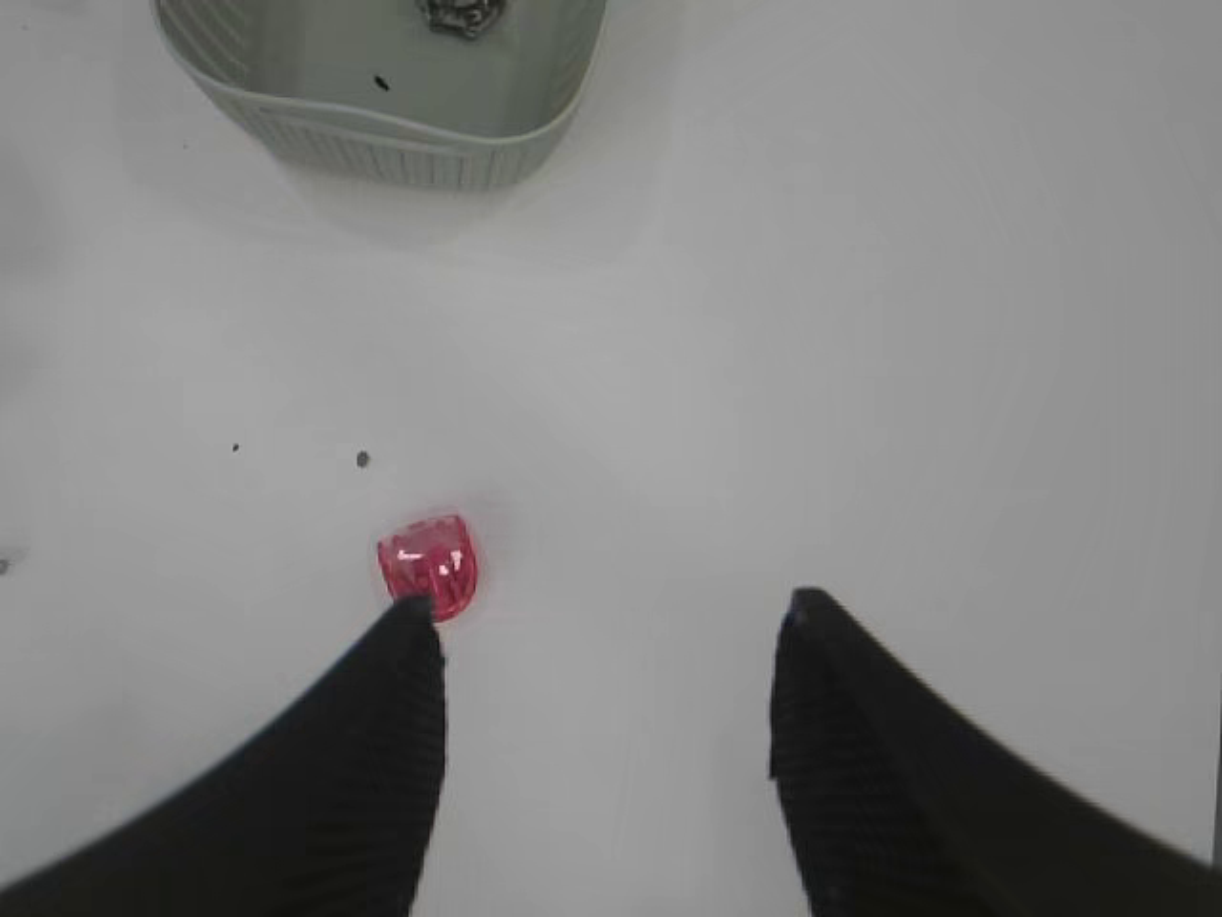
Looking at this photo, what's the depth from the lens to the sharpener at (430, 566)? The sharpener at (430, 566) sits about 37.5 cm away.
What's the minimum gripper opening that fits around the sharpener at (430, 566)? The sharpener at (430, 566): about 3.7 cm.
